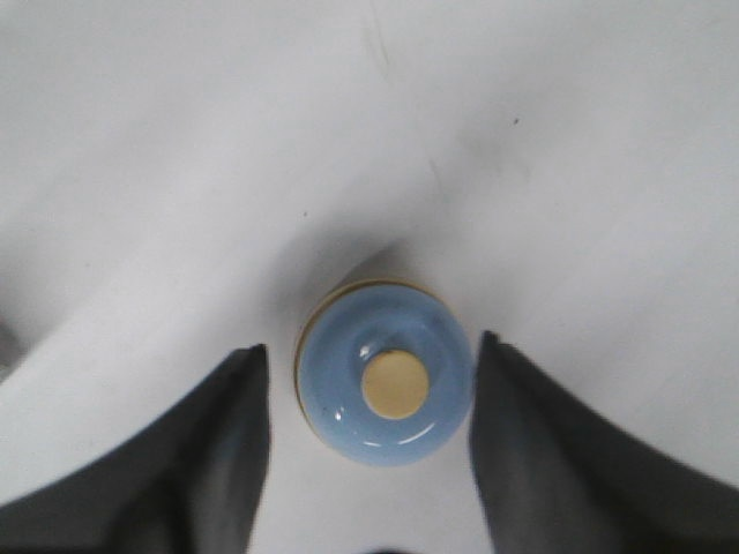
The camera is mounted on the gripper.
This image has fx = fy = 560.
From where the picture was taken, the spot at pixel (547, 511) is about 84 mm away.
The spot at pixel (12, 282) is at a depth of 198 mm.
The actual distance between the spot at pixel (672, 516) and the spot at pixel (12, 282) is close to 208 mm.
Measured in 3D, the distance from the spot at pixel (136, 321) to the spot at pixel (180, 125) is 71 mm.
In camera coordinates, the spot at pixel (198, 76) has a depth of 205 mm.
